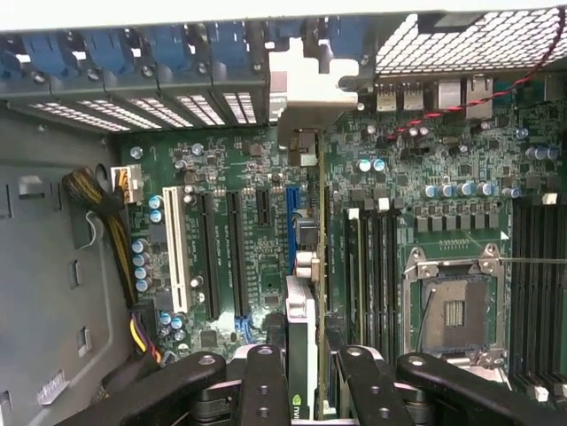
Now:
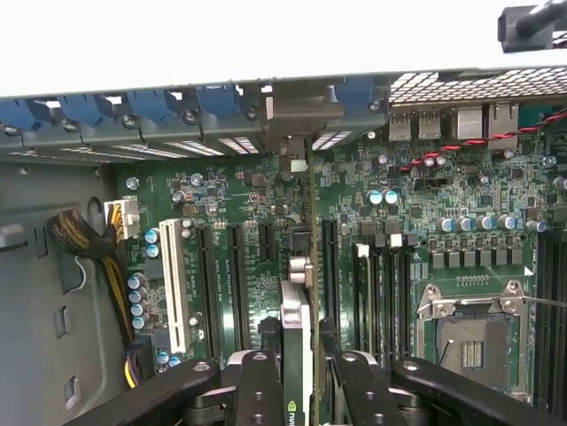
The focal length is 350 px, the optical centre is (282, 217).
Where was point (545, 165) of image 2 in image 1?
[518, 137]
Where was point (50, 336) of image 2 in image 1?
[65, 287]
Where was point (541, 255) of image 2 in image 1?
[516, 219]
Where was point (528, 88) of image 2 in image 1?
[501, 58]
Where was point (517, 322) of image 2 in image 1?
[495, 283]
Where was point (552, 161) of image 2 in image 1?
[524, 134]
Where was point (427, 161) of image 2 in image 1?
[411, 131]
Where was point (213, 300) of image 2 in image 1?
[213, 264]
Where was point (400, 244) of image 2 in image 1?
[387, 208]
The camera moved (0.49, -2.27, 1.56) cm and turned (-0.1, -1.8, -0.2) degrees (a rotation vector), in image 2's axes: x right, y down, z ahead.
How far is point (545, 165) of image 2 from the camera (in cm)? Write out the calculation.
In image 1: (518, 137)
Lens distortion: small
With the camera's turn undone = (518, 137) rotated by (0.1, 1.8, 0.2) degrees = (535, 135)
Parallax in y = 135 − 165 = -30 px
Pixels from centre = 135 − 217 = -82 px
Depth = (focal length × move down − pixels from centre × move ahead) ÷ parallax = (350 × (-2.27) − (-82) × 1.56) ÷ (-30) = (-794.5 − (-127.92)) ÷ (-30) = -666.58 ÷ (-30) = 22.2 cm
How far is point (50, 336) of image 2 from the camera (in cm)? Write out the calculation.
In image 1: (65, 287)
Lens distortion: small
With the camera's turn undone = (65, 287) rotated by (0.1, 1.8, 0.2) degrees = (80, 284)
Parallax in y = 284 − 336 = -52 px
Pixels from centre = 284 − 217 = 67 px
Depth = (focal length × move down − pixels from centre × move ahead) ÷ parallax = (350 × (-2.27) − 67 × 1.56) ÷ (-52) = (-794.5 − 104.52) ÷ (-52) = -899.02 ÷ (-52) = 17.3 cm
